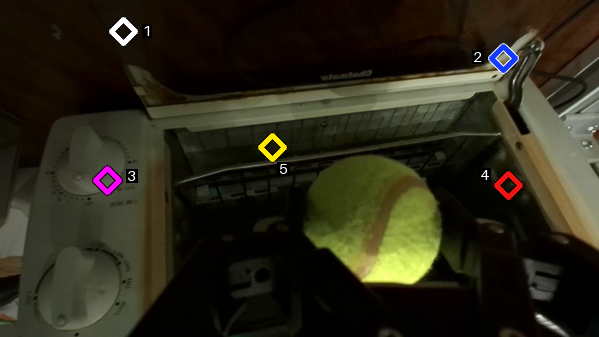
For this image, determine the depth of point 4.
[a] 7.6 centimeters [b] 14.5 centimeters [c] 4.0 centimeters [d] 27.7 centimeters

[d]

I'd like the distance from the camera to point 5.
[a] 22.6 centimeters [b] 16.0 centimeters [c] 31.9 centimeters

[c]

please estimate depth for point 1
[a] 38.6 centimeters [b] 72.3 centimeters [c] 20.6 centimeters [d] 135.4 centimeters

[c]

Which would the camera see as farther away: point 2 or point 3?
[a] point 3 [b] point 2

[b]

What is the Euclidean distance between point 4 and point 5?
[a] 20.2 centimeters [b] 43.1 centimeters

[a]

